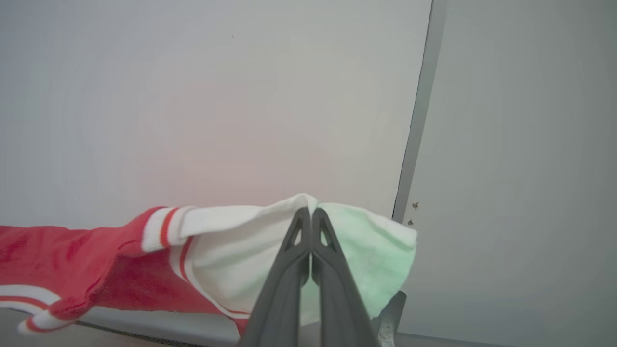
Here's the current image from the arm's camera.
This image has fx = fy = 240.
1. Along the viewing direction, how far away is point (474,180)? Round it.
38 centimeters
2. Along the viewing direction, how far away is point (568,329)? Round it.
47 centimeters
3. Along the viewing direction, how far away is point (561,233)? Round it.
39 centimeters
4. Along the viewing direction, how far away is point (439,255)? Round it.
43 centimeters
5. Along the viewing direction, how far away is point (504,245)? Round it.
41 centimeters
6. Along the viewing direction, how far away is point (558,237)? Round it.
40 centimeters
